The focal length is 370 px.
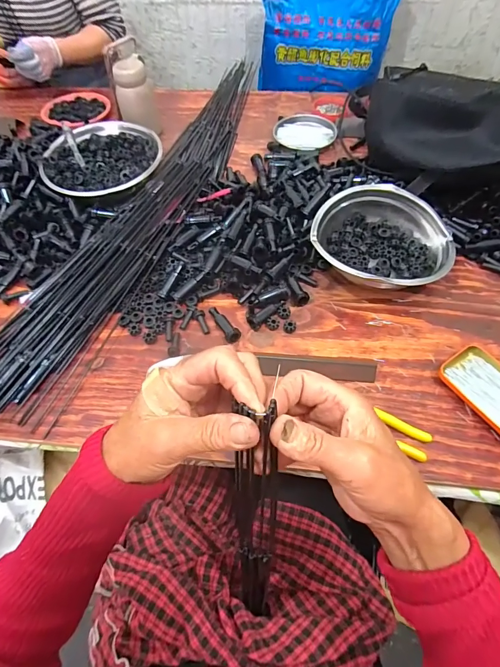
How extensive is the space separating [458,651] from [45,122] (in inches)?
45.92

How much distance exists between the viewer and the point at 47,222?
0.650 m

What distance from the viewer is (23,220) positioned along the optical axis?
64.8 centimetres

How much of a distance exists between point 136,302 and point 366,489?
1.525 ft

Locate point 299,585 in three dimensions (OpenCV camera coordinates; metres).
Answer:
(0.064, 0.324, 0.481)

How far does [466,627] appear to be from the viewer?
0.249 m

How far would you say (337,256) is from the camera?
60.7 cm

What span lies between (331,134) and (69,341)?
702 millimetres

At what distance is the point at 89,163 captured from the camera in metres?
0.732

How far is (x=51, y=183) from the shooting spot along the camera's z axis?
689 mm

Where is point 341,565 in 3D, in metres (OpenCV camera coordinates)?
(0.122, 0.308, 0.498)

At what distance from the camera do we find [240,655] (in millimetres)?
410

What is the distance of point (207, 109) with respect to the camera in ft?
2.996

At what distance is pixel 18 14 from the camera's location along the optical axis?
0.999 meters

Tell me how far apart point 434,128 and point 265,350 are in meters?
0.453

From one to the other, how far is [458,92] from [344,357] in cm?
45.0

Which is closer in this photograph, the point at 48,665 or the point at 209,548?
the point at 48,665

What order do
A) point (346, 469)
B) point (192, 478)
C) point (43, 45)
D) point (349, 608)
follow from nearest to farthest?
point (346, 469), point (349, 608), point (192, 478), point (43, 45)

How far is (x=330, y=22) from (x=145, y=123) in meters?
0.999

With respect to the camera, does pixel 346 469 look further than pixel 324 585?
No

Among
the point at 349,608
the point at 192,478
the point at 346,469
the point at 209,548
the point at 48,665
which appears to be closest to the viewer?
the point at 346,469

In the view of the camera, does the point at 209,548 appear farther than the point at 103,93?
No

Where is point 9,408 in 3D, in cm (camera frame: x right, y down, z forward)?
(-32.4, 10.1, 50.5)
